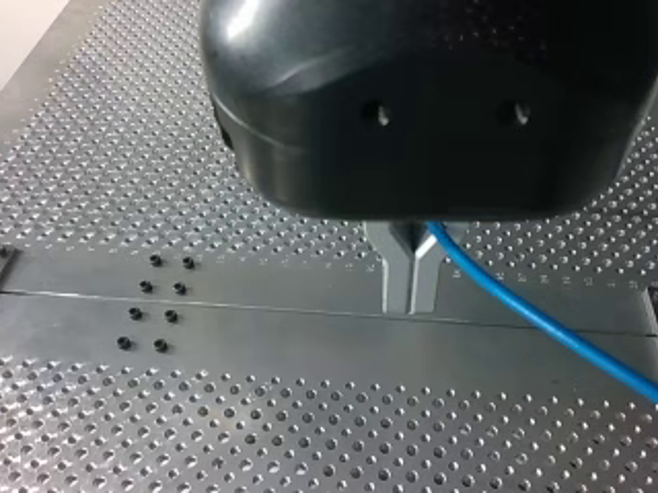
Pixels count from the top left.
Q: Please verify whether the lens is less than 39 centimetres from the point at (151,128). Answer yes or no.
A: no
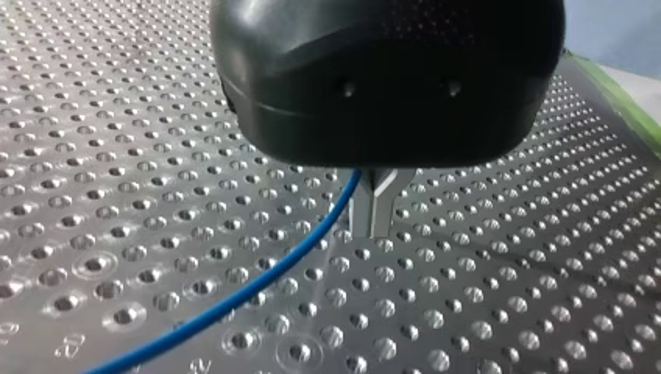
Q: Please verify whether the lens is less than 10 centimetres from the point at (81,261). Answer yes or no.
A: no
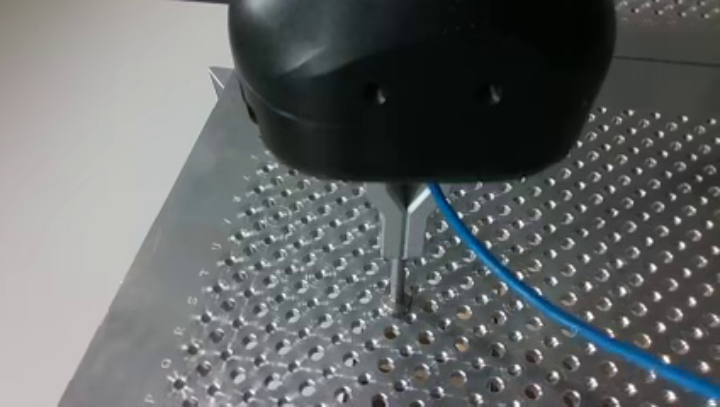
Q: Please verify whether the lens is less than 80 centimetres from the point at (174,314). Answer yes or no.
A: yes
